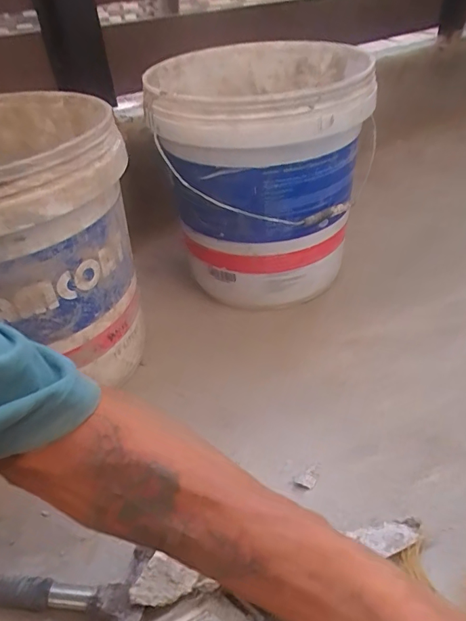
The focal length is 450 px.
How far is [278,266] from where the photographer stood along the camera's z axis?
648 mm

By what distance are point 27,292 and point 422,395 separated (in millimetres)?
484

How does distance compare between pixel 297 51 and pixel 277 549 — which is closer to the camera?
pixel 277 549

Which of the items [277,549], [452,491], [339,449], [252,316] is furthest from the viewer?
[252,316]

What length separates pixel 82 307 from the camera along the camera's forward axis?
0.486 m

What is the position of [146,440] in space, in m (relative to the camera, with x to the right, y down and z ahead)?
(-0.049, 0.074, 0.253)

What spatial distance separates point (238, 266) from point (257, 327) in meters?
0.107

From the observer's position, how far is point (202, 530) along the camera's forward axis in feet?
0.766

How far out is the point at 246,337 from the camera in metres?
0.693

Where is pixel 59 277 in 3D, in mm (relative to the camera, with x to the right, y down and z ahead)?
(-174, -33, 448)

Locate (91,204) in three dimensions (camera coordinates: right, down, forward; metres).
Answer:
(-0.138, -0.103, 0.433)

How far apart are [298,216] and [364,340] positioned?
21.2cm

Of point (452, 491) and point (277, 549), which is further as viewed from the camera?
point (452, 491)

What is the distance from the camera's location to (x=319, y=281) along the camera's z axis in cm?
70.0

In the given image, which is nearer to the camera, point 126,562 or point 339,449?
point 126,562

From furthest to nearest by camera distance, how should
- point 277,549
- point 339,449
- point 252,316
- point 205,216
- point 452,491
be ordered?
1. point 252,316
2. point 205,216
3. point 339,449
4. point 452,491
5. point 277,549

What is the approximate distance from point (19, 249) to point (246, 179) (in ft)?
0.928

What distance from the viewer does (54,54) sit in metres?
0.718

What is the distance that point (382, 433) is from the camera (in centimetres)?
52.3

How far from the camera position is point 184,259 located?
33.21 inches

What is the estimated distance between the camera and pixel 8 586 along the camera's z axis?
0.401 metres

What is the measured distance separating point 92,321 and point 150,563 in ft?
0.833

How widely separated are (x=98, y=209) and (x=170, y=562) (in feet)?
1.115
